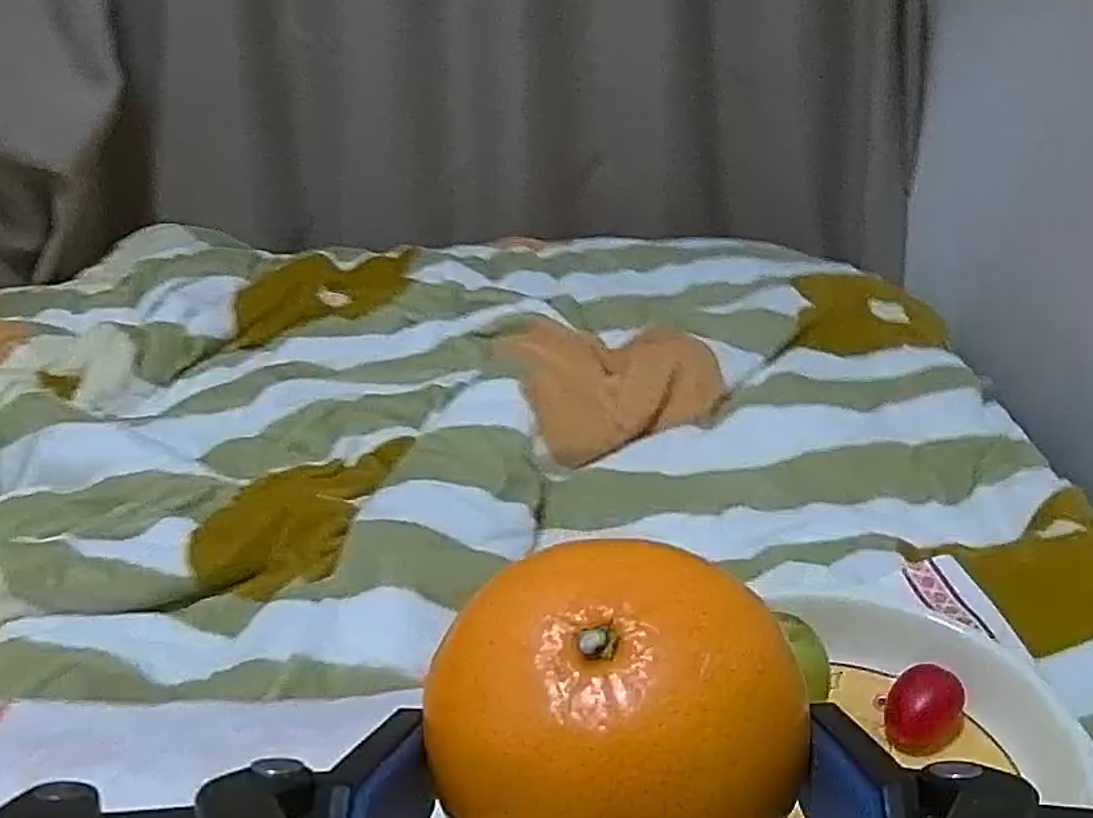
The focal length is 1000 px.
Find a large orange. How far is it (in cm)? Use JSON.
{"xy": [617, 726], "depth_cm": 12.3}
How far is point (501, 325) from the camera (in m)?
1.04
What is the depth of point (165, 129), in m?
1.21
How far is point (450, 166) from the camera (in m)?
1.37
